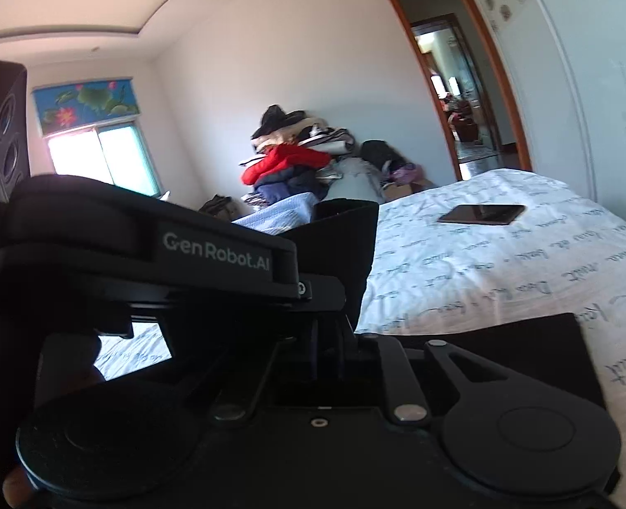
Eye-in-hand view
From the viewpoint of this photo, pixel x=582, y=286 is 0.20 m away.
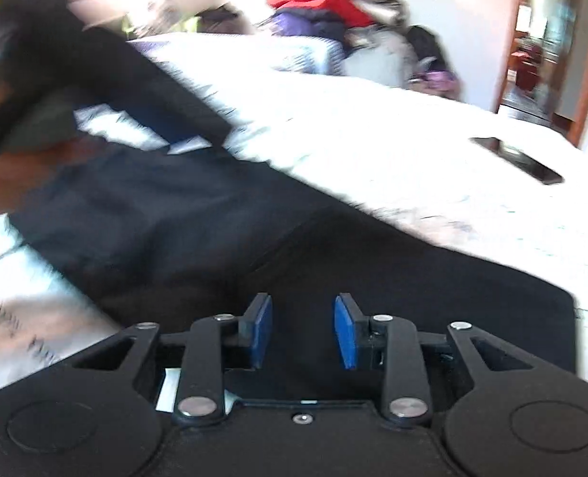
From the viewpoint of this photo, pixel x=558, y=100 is 2.81 m away.
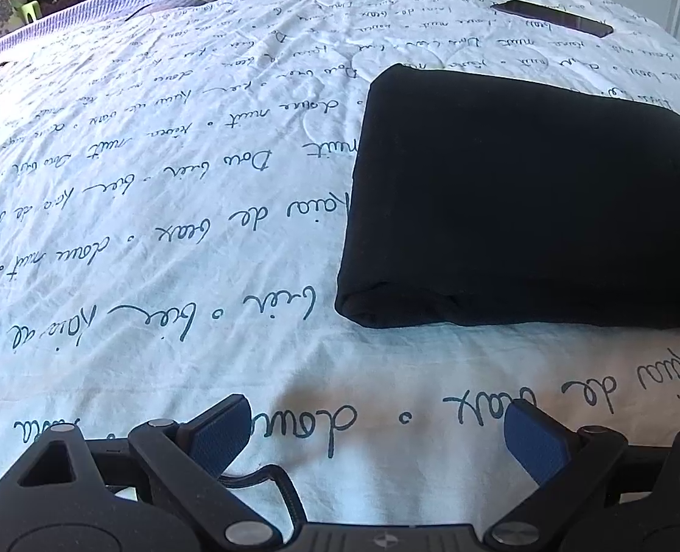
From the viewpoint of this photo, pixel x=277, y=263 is 0.23 m away.
